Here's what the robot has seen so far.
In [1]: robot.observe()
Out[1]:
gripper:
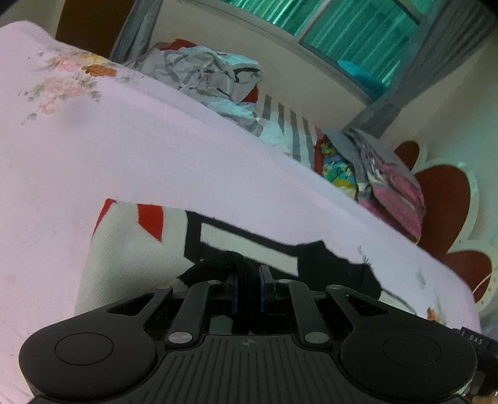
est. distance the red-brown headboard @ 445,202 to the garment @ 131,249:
152.5 centimetres
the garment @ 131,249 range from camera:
14.7 centimetres
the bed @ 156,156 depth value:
22.8 centimetres
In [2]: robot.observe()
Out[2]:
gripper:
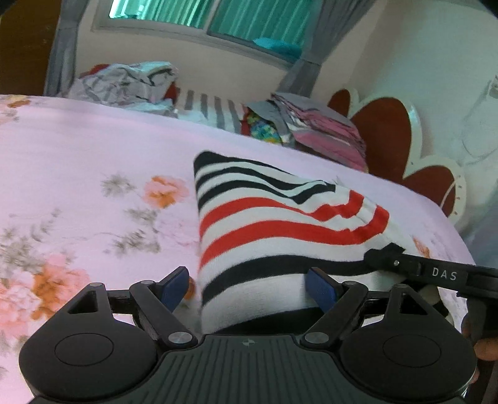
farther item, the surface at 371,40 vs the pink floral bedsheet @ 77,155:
the surface at 371,40
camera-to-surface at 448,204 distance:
77.9 centimetres
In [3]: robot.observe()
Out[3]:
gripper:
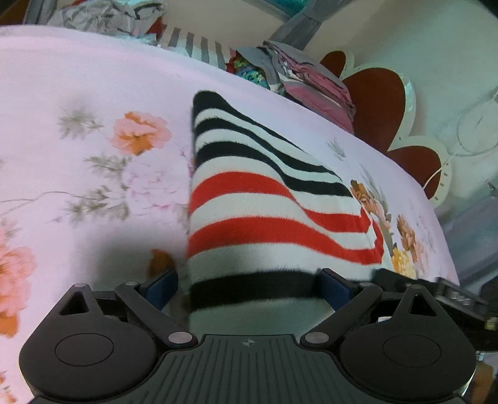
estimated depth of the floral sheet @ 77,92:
18.0 centimetres
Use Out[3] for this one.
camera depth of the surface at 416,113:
93.1 centimetres
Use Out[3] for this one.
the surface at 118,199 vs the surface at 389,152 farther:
the surface at 389,152
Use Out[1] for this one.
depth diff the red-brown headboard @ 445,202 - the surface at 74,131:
83.6 centimetres
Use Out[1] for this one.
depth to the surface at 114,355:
4.6 centimetres
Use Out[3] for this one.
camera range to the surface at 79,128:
16.5 centimetres
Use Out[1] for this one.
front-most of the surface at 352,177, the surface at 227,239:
the surface at 227,239
